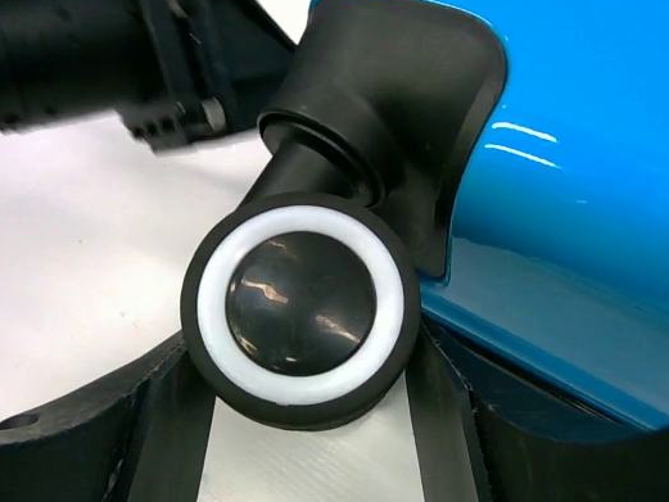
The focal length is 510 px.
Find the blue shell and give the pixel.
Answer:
(610,140)

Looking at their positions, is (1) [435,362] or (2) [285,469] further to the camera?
(2) [285,469]

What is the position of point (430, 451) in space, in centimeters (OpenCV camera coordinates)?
(2.1, 4.3, 10.9)

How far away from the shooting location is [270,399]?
10.0 centimetres

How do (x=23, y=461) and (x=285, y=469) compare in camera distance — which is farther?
(x=285, y=469)

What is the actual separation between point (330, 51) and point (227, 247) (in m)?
0.062

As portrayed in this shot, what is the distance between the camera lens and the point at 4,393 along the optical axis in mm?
357

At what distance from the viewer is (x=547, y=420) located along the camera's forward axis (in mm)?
70

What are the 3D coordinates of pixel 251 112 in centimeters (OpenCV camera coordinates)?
(-3.4, -5.6, 20.3)

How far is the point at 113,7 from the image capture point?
0.560 feet

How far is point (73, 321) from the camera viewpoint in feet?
1.225

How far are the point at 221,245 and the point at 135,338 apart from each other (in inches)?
10.95

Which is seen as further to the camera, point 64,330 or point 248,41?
point 64,330

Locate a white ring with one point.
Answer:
[299, 311]

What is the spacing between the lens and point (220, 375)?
4.01 inches

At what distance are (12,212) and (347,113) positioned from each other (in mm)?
419

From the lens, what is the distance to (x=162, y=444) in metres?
0.092

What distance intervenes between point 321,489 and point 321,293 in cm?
22.4

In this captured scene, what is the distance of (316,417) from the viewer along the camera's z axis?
0.328ft
